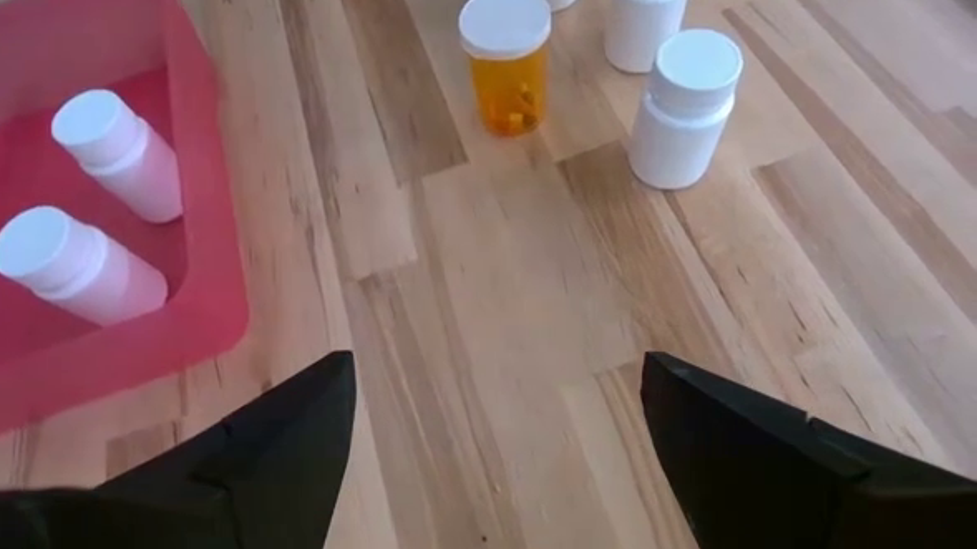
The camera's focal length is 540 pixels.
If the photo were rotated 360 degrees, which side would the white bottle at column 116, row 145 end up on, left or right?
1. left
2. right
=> 1. left
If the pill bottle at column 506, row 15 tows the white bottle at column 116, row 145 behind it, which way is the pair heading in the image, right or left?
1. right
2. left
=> 1. right
